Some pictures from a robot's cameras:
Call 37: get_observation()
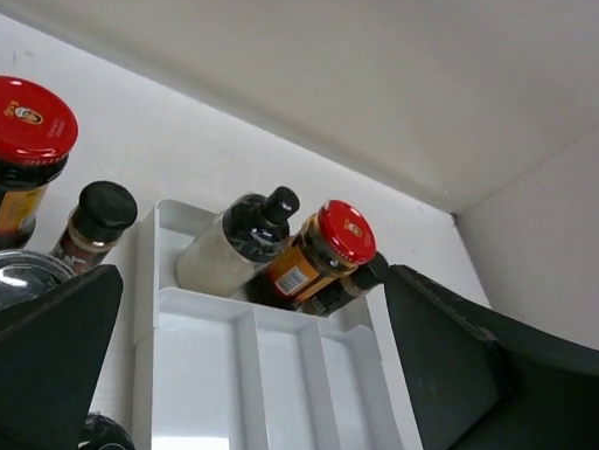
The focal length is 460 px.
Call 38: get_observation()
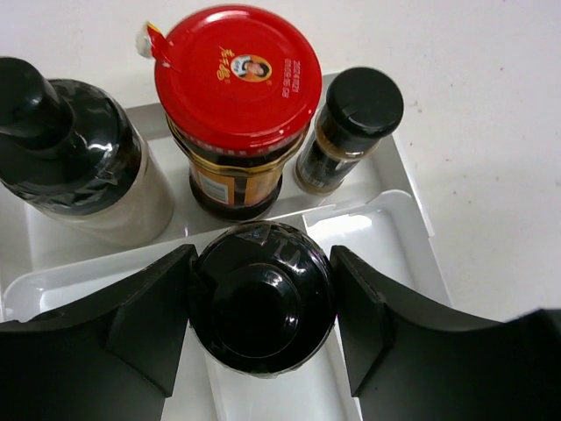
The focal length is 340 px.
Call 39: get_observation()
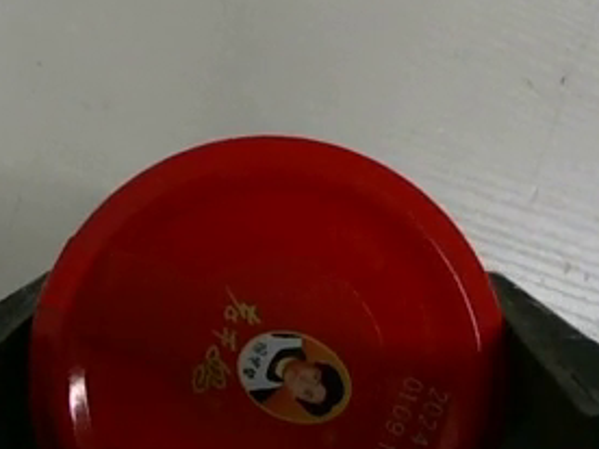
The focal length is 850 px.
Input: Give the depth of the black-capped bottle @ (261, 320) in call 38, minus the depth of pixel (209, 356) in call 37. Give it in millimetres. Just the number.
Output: -290
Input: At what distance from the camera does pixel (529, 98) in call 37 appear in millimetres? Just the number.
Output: 754
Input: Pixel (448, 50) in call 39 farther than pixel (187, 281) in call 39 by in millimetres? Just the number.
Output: 145
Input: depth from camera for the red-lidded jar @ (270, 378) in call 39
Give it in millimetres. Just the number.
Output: 114
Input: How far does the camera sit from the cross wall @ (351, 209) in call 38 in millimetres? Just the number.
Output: 256
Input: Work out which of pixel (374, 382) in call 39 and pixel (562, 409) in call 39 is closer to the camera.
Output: pixel (562, 409) in call 39
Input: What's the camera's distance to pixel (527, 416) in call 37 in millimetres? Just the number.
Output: 73
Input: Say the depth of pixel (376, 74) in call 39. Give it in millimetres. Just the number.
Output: 257
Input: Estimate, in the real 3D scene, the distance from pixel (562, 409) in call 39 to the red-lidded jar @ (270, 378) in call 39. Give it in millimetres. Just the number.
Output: 40
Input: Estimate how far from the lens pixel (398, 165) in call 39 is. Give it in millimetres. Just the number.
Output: 255
